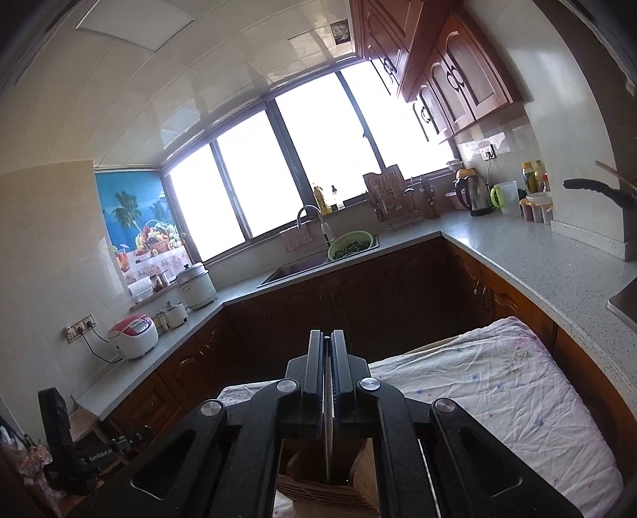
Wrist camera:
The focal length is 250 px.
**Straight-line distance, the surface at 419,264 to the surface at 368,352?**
63cm

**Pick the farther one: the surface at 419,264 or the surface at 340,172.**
the surface at 340,172

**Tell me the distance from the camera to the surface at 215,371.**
130cm

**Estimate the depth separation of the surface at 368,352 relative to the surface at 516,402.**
122cm

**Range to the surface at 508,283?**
55cm

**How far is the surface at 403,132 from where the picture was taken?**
169cm

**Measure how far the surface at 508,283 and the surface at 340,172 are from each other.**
164cm

